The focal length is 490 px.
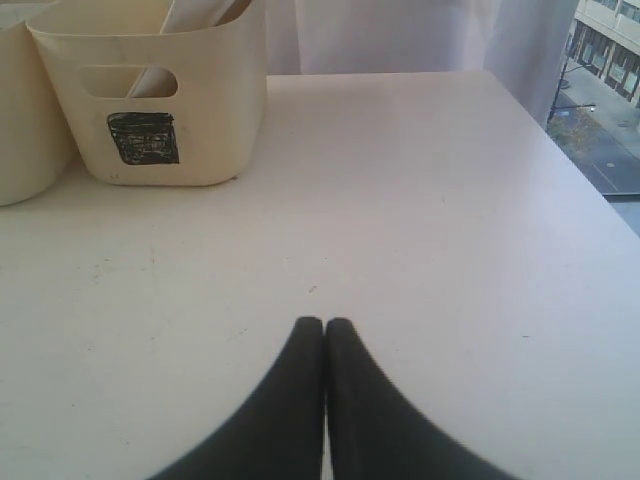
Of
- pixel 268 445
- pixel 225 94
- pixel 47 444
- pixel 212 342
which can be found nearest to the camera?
pixel 268 445

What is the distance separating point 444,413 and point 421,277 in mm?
113

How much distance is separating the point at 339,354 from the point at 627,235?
408mm

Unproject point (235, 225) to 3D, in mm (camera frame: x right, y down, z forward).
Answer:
(-72, 6, 426)

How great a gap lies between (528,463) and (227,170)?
12.70 inches

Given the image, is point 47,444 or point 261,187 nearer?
point 47,444

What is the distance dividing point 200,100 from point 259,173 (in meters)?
0.122

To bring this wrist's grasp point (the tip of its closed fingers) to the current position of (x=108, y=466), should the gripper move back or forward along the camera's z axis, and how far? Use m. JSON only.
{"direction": "forward", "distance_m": 0.139}

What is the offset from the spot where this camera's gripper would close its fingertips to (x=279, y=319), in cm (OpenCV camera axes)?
(-2.7, 3.8, 22.1)

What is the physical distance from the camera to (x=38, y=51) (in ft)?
1.271

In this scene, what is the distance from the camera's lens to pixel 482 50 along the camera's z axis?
0.737 m

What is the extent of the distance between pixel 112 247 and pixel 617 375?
1.216 ft

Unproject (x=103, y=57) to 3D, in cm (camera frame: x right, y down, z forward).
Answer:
(-15.9, -11.9, 36.8)

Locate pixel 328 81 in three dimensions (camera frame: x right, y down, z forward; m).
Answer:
(0.013, -0.193, 0.696)

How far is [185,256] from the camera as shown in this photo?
0.393 m

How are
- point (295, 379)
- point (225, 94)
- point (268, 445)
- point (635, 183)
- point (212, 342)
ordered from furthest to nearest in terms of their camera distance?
point (635, 183), point (225, 94), point (212, 342), point (295, 379), point (268, 445)

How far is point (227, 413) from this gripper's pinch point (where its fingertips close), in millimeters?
188

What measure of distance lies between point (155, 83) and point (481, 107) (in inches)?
16.36

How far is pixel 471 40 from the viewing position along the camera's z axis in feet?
2.445

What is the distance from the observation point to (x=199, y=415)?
0.283 meters

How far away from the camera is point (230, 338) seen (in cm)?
32.8

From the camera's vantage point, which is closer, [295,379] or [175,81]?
[295,379]

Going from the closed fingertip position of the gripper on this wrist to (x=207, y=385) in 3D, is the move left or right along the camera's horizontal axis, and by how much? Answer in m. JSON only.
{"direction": "left", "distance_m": 0.067}

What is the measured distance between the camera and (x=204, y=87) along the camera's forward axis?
378 mm

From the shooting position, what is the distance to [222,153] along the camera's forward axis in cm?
43.5

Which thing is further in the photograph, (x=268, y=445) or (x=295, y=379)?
(x=295, y=379)

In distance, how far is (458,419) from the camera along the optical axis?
0.929 ft
